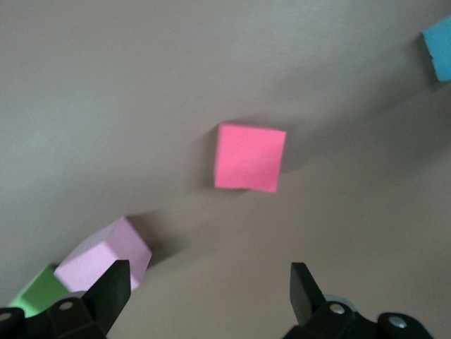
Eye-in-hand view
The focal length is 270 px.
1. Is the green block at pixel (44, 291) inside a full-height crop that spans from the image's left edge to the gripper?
yes
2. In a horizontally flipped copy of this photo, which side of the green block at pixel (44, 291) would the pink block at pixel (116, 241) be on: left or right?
left
